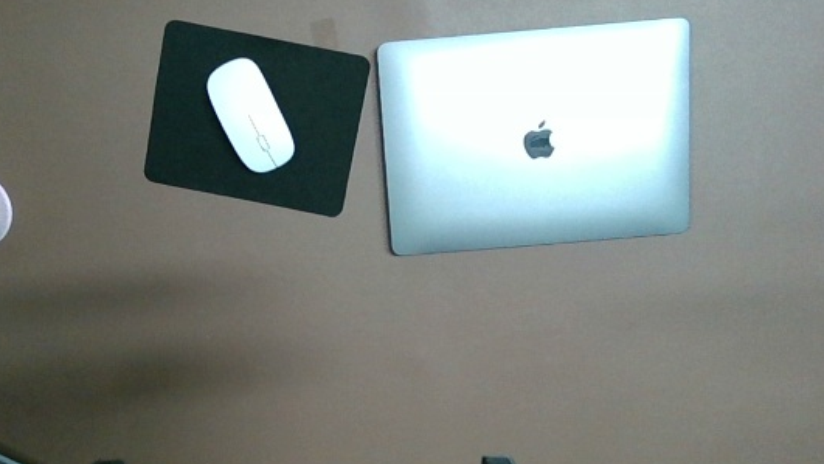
- In the camera view, does sliding the silver-grey laptop away from the white mouse mean moving it left or right?
(A) left
(B) right
- (B) right
- In a smallest-to-largest lineup, would putting the white mouse after the silver-grey laptop be a mistake?
(A) no
(B) yes
- (B) yes
- If the silver-grey laptop were pushed sideways until it fit snugly against the white mouse, which way would it travel in the photo, left or right?
(A) right
(B) left
- (B) left
